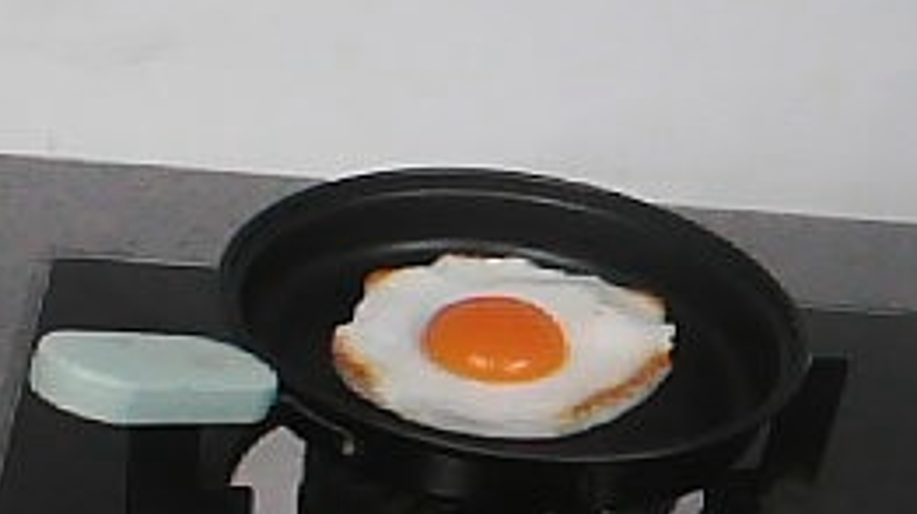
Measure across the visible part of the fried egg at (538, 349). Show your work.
True span ≈ 9.6 cm
Opposite edges: (334, 332), (669, 360)
Apparent span = sqrt((669 - 334)^2 + (360 - 332)^2) = 336 px
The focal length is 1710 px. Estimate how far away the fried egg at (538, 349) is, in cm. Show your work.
Depth = focal length * true span / apparent span = 1710 * 9.6 / 336 = 48.9 cm
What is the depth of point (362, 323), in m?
0.498
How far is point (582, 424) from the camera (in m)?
0.470
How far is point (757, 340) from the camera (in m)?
0.488
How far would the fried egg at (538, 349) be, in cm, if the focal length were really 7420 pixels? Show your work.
Depth = focal length * true span / apparent span = 7420 * 9.6 / 336 = 212.0 cm
